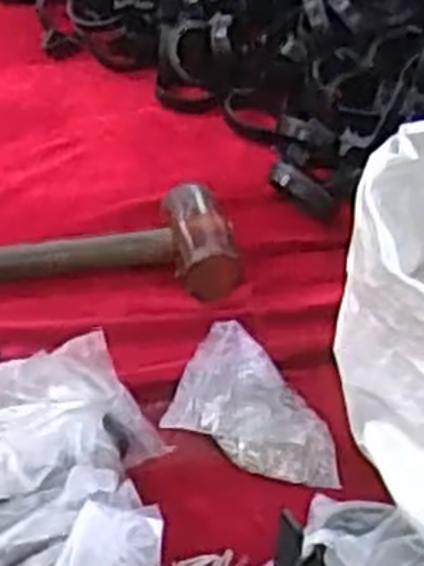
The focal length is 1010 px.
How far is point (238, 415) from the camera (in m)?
0.723
